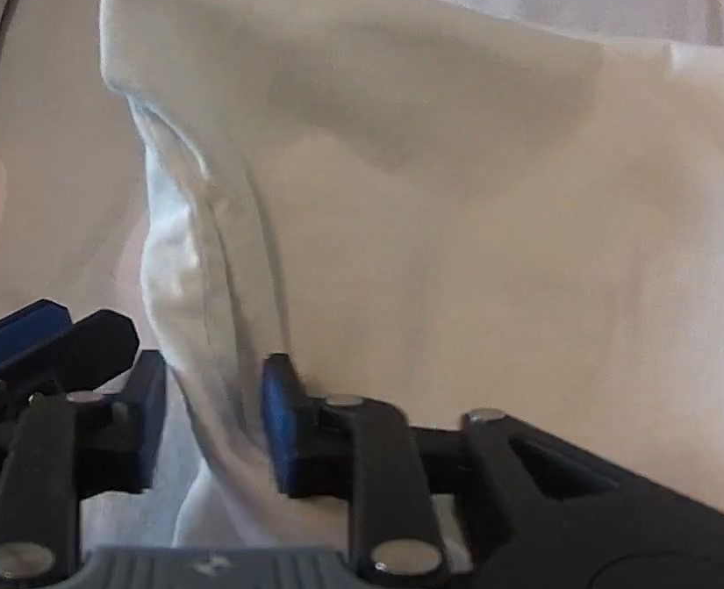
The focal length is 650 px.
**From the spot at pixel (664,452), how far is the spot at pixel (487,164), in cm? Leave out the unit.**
9.8

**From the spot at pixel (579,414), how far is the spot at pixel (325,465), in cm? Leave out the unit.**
11.2

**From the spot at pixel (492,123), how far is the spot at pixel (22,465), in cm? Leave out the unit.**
14.2

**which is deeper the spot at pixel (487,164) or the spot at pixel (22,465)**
spot at pixel (487,164)

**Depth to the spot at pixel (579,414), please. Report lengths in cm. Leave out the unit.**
18.0

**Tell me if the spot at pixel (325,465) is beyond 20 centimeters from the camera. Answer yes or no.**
No

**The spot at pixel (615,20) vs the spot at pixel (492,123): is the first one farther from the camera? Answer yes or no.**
Yes

